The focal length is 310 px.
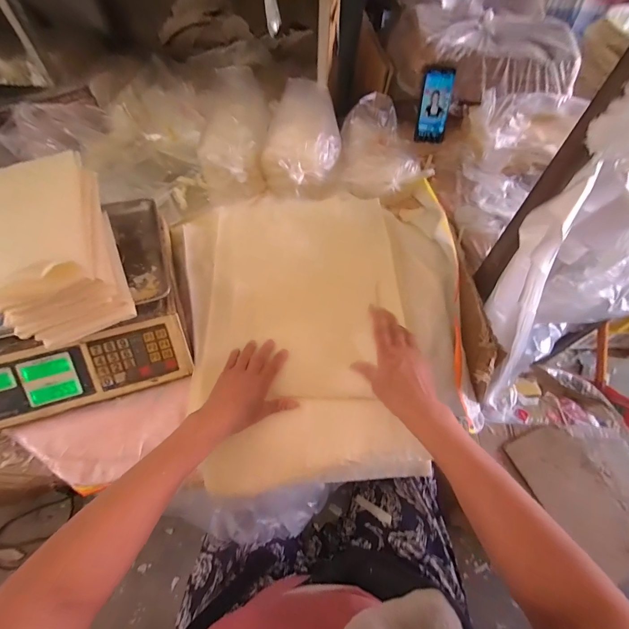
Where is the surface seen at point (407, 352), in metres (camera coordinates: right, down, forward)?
(0.119, 0.049, 0.398)

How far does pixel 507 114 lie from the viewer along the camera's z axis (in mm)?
757

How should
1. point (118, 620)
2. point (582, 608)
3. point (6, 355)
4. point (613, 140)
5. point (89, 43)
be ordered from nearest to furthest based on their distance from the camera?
point (582, 608), point (613, 140), point (6, 355), point (118, 620), point (89, 43)

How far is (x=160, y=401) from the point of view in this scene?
1.541 ft

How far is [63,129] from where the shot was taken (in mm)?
678

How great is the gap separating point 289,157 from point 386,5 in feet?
3.505

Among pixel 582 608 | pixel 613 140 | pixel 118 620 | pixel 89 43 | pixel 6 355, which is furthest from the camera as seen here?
pixel 89 43

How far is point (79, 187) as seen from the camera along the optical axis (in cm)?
43.9

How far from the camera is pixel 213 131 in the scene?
65.4cm

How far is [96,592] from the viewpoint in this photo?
0.271 meters

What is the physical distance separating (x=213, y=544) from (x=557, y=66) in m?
1.262

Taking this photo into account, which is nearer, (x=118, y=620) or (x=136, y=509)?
(x=136, y=509)

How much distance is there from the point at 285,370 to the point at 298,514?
0.707ft

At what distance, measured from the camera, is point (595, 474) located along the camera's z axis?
31.80 inches

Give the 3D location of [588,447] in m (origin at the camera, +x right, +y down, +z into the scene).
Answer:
(0.769, 0.372, 0.865)

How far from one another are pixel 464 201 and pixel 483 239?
0.124m

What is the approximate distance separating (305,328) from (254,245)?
0.651 ft

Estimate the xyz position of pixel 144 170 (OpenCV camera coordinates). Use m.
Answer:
(-0.439, -0.371, 0.798)

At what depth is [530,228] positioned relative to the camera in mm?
371

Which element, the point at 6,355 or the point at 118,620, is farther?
the point at 118,620

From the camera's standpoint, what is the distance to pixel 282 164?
65.3 centimetres

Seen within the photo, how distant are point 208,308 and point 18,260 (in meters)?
0.250

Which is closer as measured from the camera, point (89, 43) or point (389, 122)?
point (389, 122)
